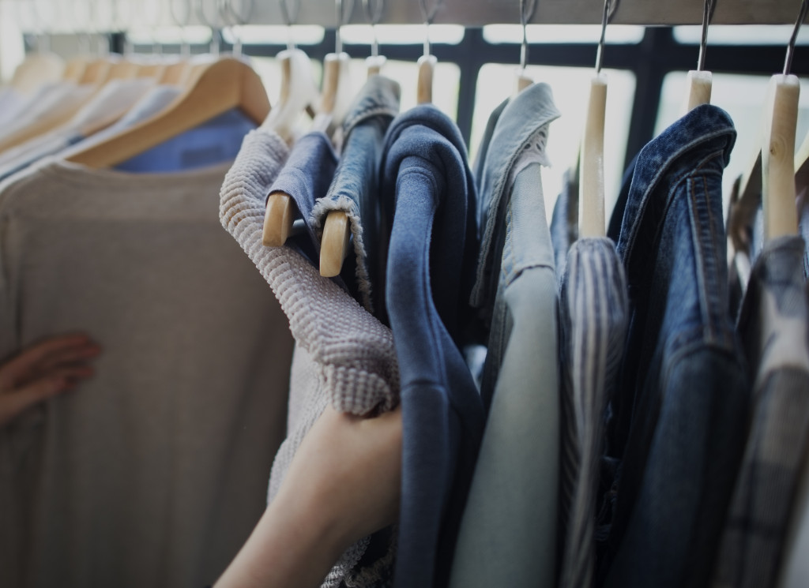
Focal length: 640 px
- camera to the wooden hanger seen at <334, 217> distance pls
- 0.553 m.
